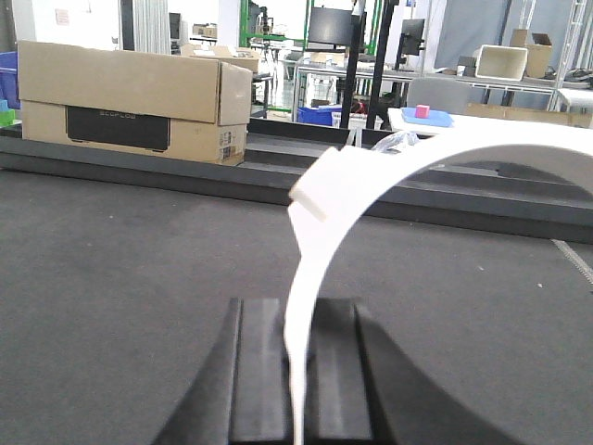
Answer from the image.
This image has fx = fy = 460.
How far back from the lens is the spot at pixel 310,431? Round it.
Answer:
Its depth is about 3 inches.
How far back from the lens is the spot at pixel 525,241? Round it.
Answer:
Its depth is about 37 inches.
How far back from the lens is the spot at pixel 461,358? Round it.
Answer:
Its depth is about 23 inches.
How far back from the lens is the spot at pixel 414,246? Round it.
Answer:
Its depth is about 35 inches.
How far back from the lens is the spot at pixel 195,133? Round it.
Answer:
Its depth is about 40 inches.
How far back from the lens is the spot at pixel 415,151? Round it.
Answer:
Its depth is about 5 inches.
